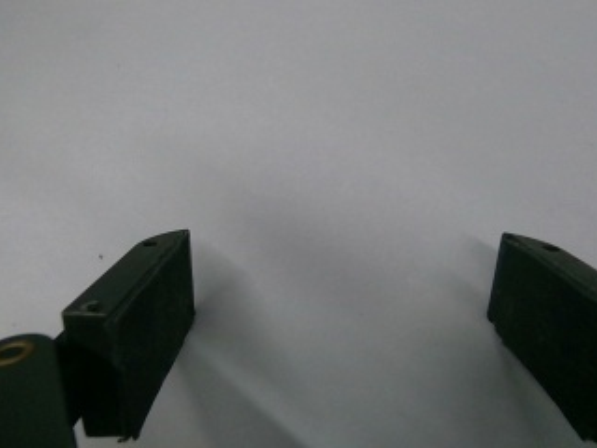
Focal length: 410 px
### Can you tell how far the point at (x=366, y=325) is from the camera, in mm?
The distance between the lens and the point at (x=366, y=325) is 100 millimetres.

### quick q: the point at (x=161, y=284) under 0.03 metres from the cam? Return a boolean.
False

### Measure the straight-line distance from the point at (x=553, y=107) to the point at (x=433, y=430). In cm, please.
In the real scene, the point at (x=553, y=107) and the point at (x=433, y=430) are separated by 11.1 centimetres, point to point.

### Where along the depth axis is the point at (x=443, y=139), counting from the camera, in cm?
The camera sees the point at (x=443, y=139) at a depth of 12.9 centimetres.

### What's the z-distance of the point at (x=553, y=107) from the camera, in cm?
In this image, the depth of the point at (x=553, y=107) is roughly 13.5 centimetres.

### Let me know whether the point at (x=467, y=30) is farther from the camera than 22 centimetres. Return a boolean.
False

